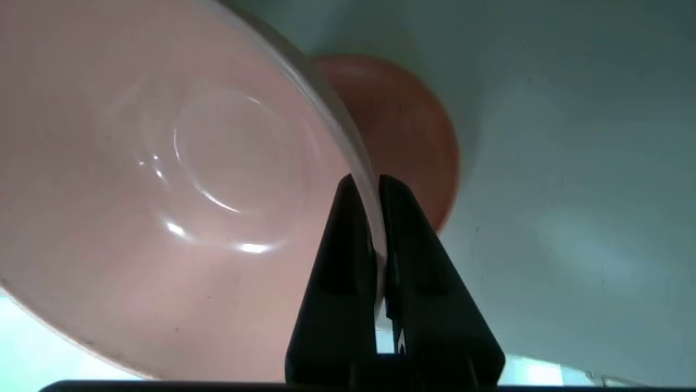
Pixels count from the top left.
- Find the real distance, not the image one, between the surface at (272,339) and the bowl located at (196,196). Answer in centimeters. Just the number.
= 7.6
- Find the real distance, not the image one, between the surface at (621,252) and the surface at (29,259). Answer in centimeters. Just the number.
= 27.2
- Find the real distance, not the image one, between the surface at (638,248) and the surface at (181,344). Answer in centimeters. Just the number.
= 22.7
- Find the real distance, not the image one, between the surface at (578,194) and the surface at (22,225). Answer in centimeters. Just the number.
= 26.5
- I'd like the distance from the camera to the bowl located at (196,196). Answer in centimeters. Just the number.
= 17.2
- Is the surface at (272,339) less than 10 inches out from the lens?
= yes
